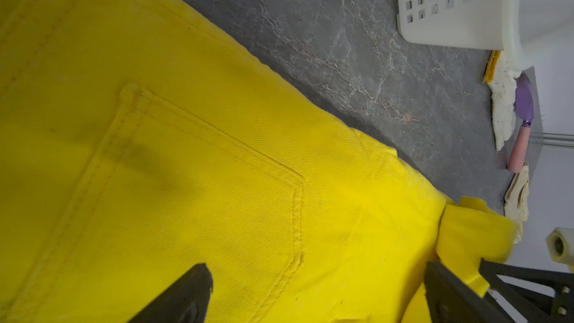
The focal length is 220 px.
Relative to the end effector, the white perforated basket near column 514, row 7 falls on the right.
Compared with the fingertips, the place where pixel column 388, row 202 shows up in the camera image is higher.
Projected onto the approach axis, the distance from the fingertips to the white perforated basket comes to 91 millimetres.
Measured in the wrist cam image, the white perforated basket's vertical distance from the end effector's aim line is 103 millimetres up.
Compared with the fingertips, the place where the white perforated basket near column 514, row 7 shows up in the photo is higher.
